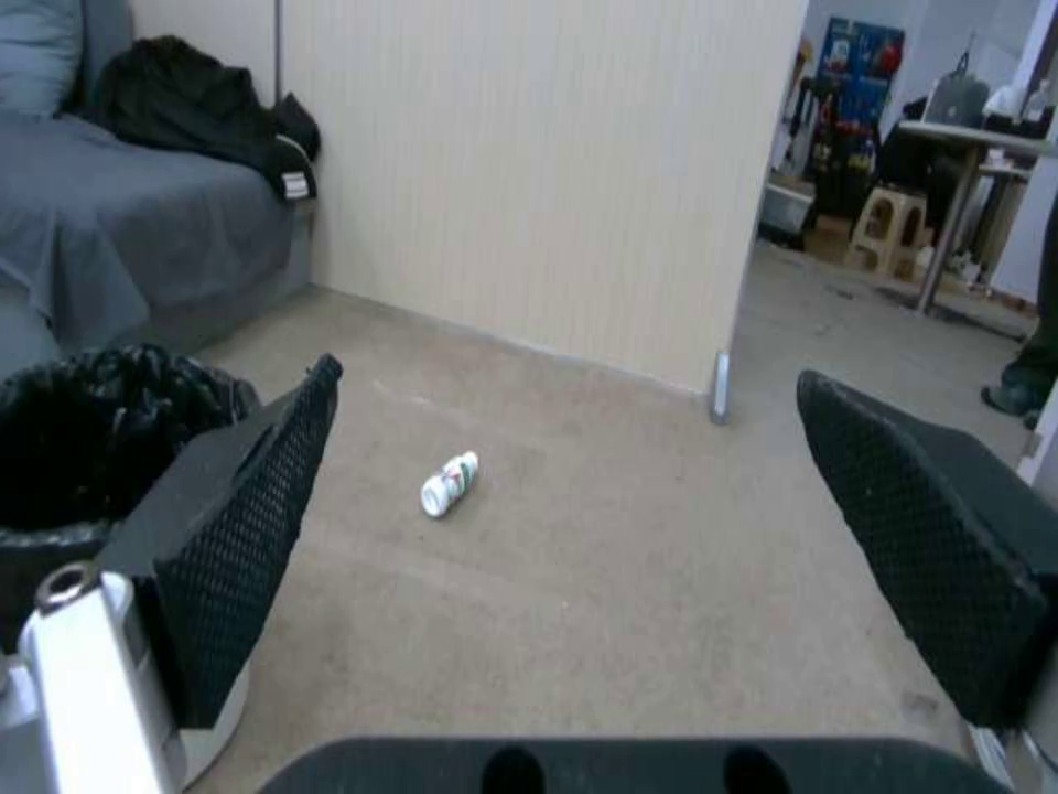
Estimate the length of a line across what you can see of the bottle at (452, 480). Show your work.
Real span ≈ 13.4 cm
Endpoints: (423, 510), (477, 455)
Span in pixels = sqrt((477 - 423)^2 + (510 - 455)^2) = 77 px
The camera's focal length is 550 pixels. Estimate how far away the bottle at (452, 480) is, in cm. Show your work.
Distance = focal length * real span / span in pixels = 550 * 13.4 / 77 = 95.7 cm
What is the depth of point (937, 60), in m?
6.07
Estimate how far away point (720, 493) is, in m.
1.13
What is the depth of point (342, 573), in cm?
77.4
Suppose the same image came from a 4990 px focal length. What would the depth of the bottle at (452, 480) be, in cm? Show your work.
Distance = focal length * real span / span in pixels = 4990 * 13.4 / 77 = 868.4 cm
